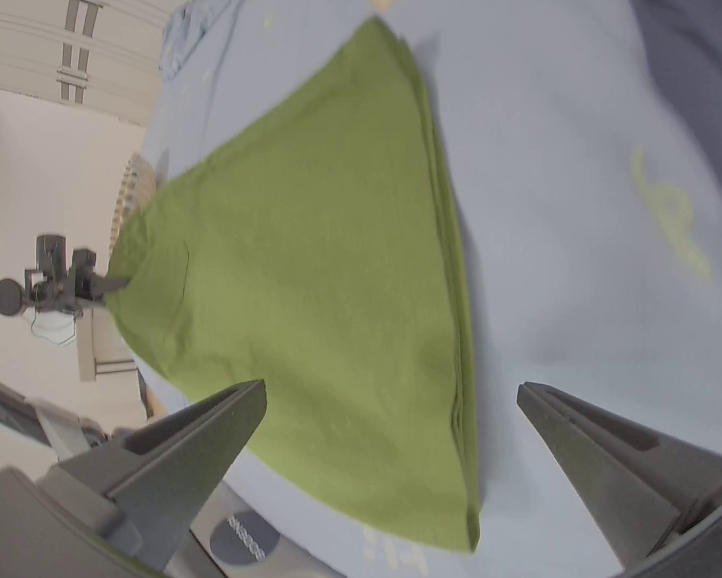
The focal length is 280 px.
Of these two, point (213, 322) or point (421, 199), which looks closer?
point (421, 199)

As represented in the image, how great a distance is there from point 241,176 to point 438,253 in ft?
0.60

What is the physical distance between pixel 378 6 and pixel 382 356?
23.6 cm

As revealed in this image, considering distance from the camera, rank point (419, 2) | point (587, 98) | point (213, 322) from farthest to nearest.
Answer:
point (213, 322) > point (419, 2) > point (587, 98)

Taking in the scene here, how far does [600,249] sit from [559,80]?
0.07 meters

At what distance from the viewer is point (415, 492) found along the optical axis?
0.385 feet

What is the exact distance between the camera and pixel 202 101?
373 millimetres

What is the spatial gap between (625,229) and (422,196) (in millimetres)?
83

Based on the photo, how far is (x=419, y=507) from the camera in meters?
0.12

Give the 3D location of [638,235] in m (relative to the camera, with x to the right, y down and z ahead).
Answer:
(0.095, -0.015, 0.066)

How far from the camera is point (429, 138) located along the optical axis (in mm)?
116

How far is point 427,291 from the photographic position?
113mm

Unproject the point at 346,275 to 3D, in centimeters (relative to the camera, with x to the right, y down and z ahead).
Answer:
(-0.7, -0.6, 13.8)

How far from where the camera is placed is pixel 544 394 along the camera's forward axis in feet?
0.24

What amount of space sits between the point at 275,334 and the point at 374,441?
8.8 cm

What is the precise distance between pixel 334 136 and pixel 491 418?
0.16 m

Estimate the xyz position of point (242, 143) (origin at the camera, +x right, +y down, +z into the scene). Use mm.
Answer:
(-105, -122, 209)

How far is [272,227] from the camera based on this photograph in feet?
0.58

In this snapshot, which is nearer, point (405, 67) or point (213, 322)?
point (405, 67)

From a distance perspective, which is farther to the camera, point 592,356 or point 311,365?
point 311,365

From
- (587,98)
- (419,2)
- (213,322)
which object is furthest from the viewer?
(213,322)

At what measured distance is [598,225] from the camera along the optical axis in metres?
0.07

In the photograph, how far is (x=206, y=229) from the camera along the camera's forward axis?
0.799 feet
